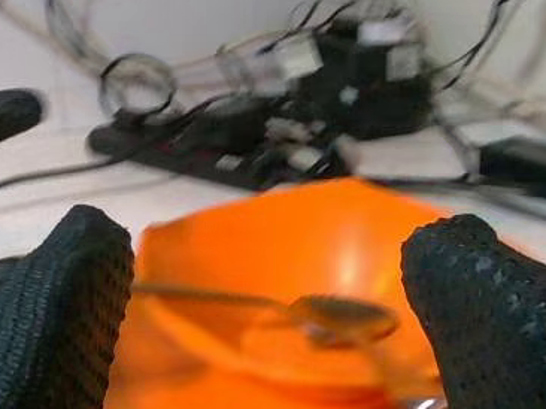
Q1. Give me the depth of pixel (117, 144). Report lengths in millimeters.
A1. 662 mm

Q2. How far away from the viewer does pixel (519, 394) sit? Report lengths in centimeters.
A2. 7.0 cm

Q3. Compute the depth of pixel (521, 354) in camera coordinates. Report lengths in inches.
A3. 2.8 in

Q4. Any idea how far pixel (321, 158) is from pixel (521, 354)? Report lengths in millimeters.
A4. 508 mm

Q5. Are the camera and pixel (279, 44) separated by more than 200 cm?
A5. nope

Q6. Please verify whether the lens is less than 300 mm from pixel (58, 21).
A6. nope

